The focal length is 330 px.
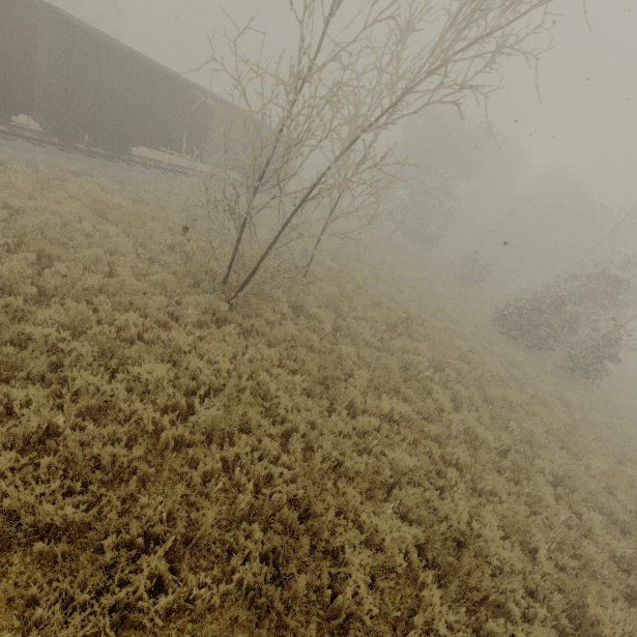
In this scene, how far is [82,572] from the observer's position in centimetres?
318

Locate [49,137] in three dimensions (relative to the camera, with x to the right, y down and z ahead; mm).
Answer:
(-12604, -8482, 15379)

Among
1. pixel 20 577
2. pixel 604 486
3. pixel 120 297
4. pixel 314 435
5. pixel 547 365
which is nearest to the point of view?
pixel 20 577

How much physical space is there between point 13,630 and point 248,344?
18.9 feet

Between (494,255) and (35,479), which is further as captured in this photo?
(494,255)

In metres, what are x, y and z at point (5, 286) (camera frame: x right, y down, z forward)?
(-6.08, -0.62, 6.41)

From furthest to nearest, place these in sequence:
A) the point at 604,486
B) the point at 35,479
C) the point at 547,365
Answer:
the point at 547,365, the point at 604,486, the point at 35,479

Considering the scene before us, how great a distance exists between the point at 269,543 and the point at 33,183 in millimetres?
13122

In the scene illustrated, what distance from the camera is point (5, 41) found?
36.6 feet

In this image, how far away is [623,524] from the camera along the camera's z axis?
7.99 m

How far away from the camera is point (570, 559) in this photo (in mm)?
6207

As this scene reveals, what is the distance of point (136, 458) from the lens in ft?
15.1

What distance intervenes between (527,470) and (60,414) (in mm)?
9998

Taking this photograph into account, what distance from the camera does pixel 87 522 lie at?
3.81 metres

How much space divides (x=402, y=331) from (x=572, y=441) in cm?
639

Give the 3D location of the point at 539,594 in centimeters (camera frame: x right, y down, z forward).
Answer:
(364, 455, 553)

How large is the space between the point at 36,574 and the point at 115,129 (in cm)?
1800

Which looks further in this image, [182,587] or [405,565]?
[405,565]

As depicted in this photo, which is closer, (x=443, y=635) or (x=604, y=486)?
(x=443, y=635)

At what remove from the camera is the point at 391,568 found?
16.2 feet

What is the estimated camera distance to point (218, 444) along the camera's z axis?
570cm
